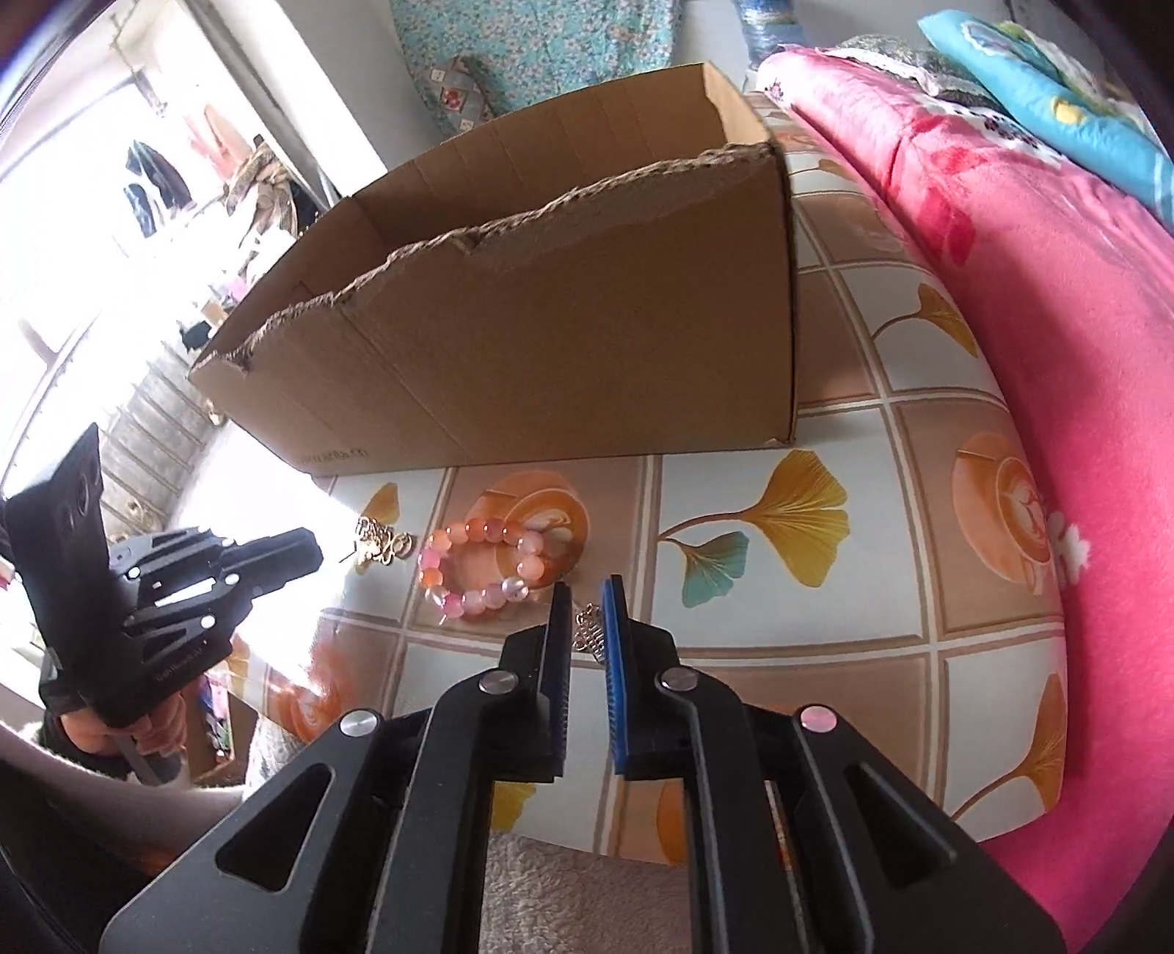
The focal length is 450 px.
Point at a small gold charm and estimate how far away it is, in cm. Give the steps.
Position in the image: (588, 630)
Opposite edges: (588, 602), (588, 654)
Size in the image = 654 - 602 = 52 px
Actual size ~ 1.8 cm
Depth = focal length * actual size / size in the image = 450 * 1.8 / 52 = 15.6 cm
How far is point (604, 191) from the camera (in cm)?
8.7
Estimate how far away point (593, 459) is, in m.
0.191
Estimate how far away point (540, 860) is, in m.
0.113
